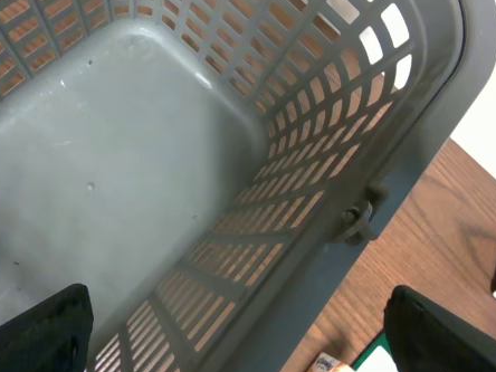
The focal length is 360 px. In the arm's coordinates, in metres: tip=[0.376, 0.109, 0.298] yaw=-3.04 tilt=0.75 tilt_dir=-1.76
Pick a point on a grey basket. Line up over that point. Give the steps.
Grey basket: pixel (202, 155)
Going straight down, the gripper lands at: (160, 280)
Error right in the image ≈ 0.038 m
Error up in the image ≈ 0.132 m
Image right, in the arm's axes = (cos(yaw), sin(yaw)) = (cos(-3.04), sin(-3.04)) = (-0.995, -0.101)
Image up, in the arm's axes = (-sin(yaw), cos(yaw)) = (0.101, -0.995)
Move = error right × image right + error up × image up = 0.038 × (-0.995, -0.101) + 0.132 × (0.101, -0.995) = (-0.024, -0.135) m
Goal = tip + move = (0.376, 0.109) + (-0.024, -0.135) = (0.352, -0.026) m
Length of the move = √((-0.024)² + (-0.135)²) = 0.137 m
Lined up before moving (within 0.02 m)? 0.137 ≥ 0.02, so no
